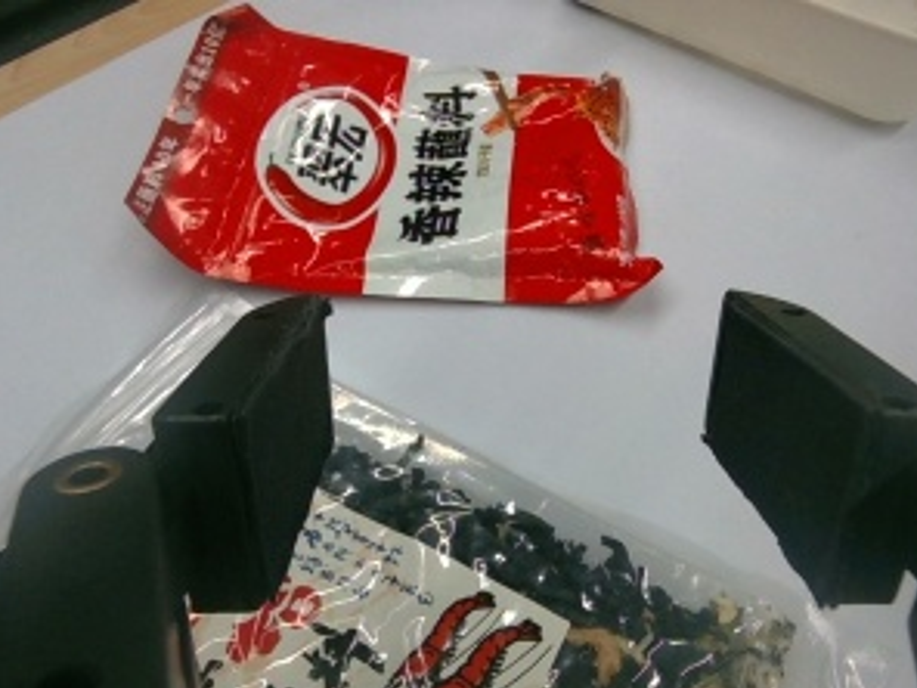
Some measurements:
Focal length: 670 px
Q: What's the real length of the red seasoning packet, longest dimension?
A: 21.0 cm
